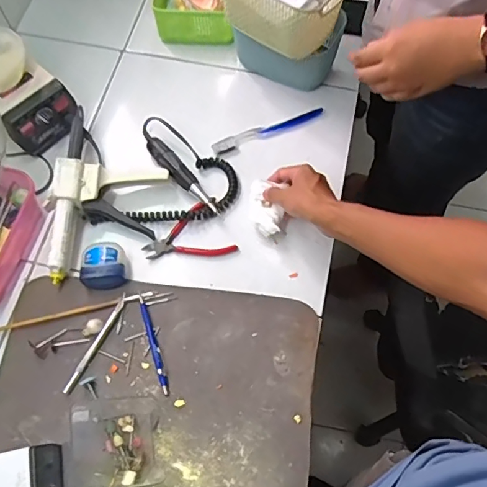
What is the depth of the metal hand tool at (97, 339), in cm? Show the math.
Opposite edges: (126, 299), (64, 394)
True size parallel to the image plane ≈ 14.5 cm
Size in pixels = √((126 - 64)² + (394 - 299)²) = 113 px
Focal length ≈ 480 px
Distance = focal length · true size / size in pixels = 480 · 14.5 / 113 = 61.6 cm
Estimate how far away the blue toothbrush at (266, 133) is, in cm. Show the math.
Opposite edges: (213, 151), (323, 109)
True size parallel to the image plane ≈ 18.5 cm
Size in pixels = √((323 - 213)² + (151 - 109)²) = 118 px
Distance = focal length · true size / size in pixels = 480 · 18.5 / 118 = 75.3 cm
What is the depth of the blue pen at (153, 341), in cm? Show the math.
Opposite edges: (140, 298), (167, 396)
True size parallel to the image plane ≈ 13.1 cm
Size in pixels = √((167 - 140)² + (396 - 298)²) = 102 px
Distance = focal length · true size / size in pixels = 480 · 13.1 / 102 = 61.6 cm
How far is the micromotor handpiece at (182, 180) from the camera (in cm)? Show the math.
Opposite edges: (146, 138), (218, 214)
True size parallel to the image plane ≈ 15.4 cm
Size in pixels = √((218 - 146)² + (214 - 138)²) = 105 px
Distance = focal length · true size / size in pixels = 480 · 15.4 / 105 = 70.4 cm
